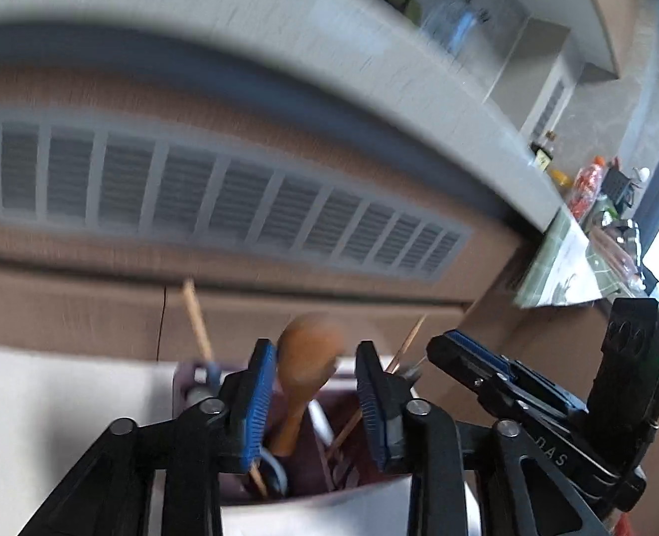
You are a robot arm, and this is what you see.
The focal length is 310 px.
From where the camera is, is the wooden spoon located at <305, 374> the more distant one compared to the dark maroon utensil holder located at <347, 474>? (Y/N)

N

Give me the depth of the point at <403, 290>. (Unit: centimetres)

33.8cm

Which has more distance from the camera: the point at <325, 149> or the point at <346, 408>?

the point at <346, 408>

